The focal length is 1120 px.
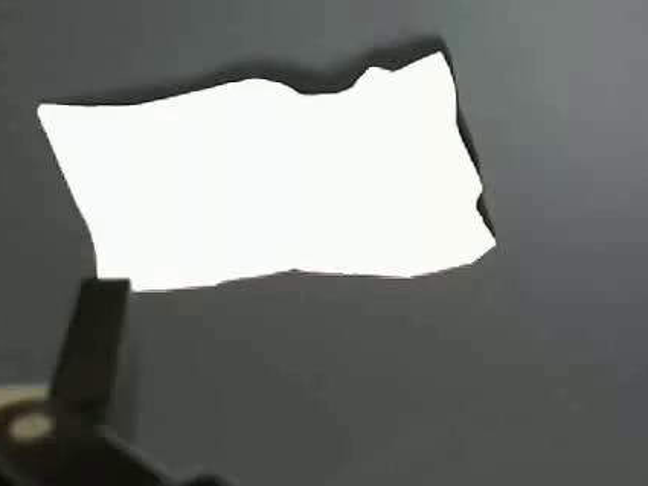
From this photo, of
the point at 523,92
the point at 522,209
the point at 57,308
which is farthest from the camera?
the point at 57,308

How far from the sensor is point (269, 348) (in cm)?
60.4

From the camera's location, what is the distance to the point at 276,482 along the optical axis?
2.165 feet

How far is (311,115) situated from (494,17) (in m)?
0.093

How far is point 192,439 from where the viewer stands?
0.653 m

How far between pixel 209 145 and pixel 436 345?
157 mm

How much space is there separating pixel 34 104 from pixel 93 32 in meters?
0.054

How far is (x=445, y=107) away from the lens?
0.499 meters

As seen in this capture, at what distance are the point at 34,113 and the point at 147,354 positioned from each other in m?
0.155

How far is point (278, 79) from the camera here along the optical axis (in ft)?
1.675

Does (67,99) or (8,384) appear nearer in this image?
(67,99)

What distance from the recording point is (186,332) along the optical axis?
60.7cm

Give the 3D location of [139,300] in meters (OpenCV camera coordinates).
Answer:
(-0.100, 0.031, 0.601)

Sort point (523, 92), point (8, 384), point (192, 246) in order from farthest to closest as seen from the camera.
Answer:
point (8, 384) → point (192, 246) → point (523, 92)

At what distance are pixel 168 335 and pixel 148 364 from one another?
0.087 feet

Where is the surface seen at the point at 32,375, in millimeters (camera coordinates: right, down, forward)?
(-171, 77, 646)

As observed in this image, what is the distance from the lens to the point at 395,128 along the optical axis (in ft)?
1.670

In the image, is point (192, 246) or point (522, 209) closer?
point (522, 209)

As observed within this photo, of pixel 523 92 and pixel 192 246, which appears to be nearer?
pixel 523 92

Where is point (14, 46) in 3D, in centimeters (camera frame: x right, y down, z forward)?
(-14.9, -9.4, 52.3)

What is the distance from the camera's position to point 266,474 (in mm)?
658

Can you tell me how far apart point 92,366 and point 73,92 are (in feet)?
1.392

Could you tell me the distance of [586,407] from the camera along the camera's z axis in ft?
1.933
